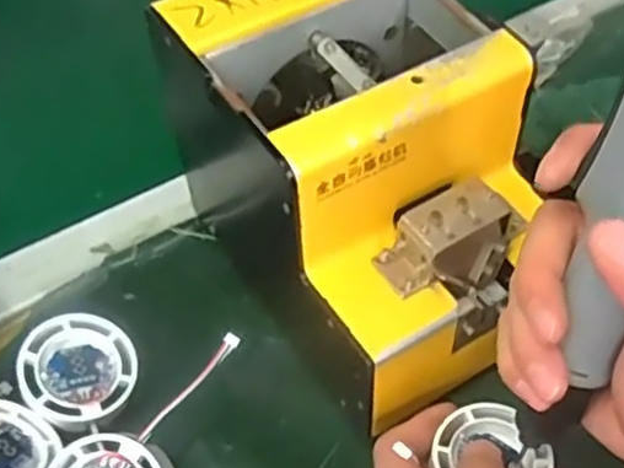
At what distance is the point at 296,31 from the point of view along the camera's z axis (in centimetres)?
37.7

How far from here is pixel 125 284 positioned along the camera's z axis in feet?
1.470

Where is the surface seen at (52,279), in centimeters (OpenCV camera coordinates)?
(-14.8, 2.8, 46.4)

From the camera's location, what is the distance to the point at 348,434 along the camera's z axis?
1.255 ft

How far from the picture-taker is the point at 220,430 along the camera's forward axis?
1.275 feet

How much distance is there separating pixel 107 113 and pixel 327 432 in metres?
0.558

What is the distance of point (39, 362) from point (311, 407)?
0.133 metres

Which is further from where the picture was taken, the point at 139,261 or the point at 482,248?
the point at 139,261

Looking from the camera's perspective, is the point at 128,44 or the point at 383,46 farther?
the point at 128,44

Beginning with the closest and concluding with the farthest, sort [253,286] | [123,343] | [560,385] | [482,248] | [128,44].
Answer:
[560,385], [482,248], [123,343], [253,286], [128,44]

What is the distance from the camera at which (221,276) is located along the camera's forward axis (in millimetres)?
453

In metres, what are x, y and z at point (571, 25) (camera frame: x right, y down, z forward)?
(0.182, -0.144, 0.559)

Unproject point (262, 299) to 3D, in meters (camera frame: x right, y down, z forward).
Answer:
(-0.027, 0.038, 0.443)

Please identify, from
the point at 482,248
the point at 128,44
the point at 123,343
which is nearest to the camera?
the point at 482,248

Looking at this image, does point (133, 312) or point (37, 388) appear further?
point (133, 312)

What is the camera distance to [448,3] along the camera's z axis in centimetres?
37.3

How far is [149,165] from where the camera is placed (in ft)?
2.891

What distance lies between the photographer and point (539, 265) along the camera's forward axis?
10.52 inches

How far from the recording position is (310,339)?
16.66 inches

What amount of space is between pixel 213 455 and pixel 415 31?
9.16 inches

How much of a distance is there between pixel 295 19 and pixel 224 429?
0.198 meters

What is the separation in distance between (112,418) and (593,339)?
234 mm
